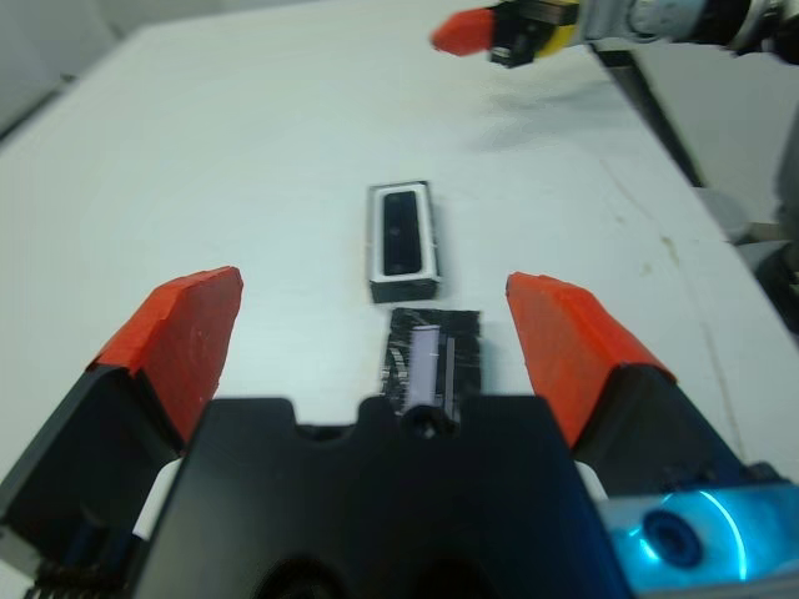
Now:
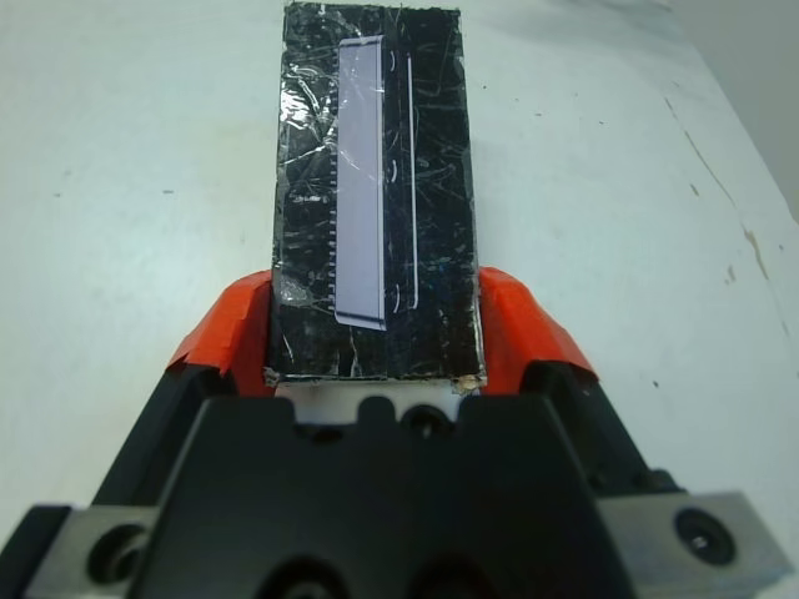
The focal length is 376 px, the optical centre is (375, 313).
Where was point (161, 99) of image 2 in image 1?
[298, 250]
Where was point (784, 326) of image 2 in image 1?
[726, 291]
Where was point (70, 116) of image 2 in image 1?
[259, 270]
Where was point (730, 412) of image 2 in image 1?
[670, 356]
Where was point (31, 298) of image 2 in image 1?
[263, 356]
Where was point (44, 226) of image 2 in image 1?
[260, 324]
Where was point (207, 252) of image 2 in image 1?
[334, 321]
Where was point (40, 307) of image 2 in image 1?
[267, 359]
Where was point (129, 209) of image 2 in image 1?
[295, 308]
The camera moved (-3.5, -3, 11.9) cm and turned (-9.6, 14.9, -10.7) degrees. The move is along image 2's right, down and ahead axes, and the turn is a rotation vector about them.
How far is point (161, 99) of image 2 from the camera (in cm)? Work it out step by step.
Match in image 1: (298, 250)
Lens distortion: small
Corrected for the turn = (298, 250) rotated by (9.6, -14.9, 10.7) degrees = (203, 148)
Disparity in y = 148 - 99 = 49 px
Pixels from centre = 148 - 313 = -165 px
Depth = (focal length * move down - pixels from centre * move ahead) / disparity = (376 * (-3) - (-165) * 11.9) / 49 = (-1128 - (-1963.5)) / 49 = 835.5 / 49 = 17.1 cm
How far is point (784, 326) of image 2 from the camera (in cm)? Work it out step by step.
Match in image 1: (726, 291)
Lens distortion: too large to triangulate
Depth by eye ≈ 18.0 cm
